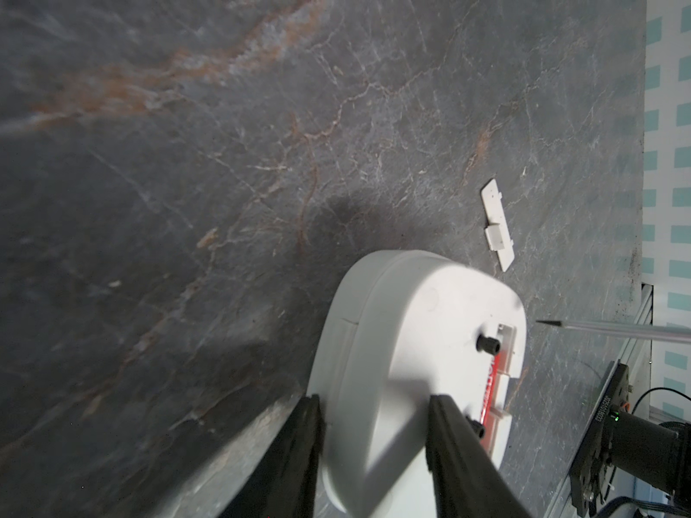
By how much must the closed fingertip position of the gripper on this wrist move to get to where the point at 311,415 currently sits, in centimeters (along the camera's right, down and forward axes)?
(-1.8, -0.4, -0.7)

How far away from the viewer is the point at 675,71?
381 millimetres

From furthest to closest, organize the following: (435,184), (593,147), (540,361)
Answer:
(593,147) → (540,361) → (435,184)

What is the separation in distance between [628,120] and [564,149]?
0.705 ft

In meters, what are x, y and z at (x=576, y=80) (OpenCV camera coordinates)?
(0.200, -0.145, 0.230)

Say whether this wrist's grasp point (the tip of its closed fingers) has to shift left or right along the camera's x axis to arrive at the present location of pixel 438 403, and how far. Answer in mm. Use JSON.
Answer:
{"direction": "right", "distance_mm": 20}

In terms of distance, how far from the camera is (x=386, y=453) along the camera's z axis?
0.086 meters

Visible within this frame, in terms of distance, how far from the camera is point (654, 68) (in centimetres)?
39.6

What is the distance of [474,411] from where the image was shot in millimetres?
116

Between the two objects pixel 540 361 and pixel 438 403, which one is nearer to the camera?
pixel 438 403

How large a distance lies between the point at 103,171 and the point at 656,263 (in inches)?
29.13

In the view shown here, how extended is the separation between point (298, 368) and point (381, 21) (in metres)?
0.133

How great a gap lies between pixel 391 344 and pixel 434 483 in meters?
0.038

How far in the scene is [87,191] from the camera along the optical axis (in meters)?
0.075

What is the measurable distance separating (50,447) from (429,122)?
16.3cm

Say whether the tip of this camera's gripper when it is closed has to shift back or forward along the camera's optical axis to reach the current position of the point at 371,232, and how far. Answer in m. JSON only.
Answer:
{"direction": "forward", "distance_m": 0.027}

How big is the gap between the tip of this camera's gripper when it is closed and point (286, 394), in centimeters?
3.1

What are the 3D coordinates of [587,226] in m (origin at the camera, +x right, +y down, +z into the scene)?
(0.244, -0.031, 0.271)

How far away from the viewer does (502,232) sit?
0.173m

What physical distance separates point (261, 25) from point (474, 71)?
0.387ft

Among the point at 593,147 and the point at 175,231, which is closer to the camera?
the point at 175,231

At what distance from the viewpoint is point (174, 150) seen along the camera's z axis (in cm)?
8.3

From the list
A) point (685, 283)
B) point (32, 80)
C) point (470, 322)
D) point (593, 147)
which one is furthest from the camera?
point (685, 283)

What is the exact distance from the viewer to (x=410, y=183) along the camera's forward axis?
0.132 meters

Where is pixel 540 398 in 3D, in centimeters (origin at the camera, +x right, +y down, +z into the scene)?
(17.0, 11.3, 24.0)

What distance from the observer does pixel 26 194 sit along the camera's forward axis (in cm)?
7.0
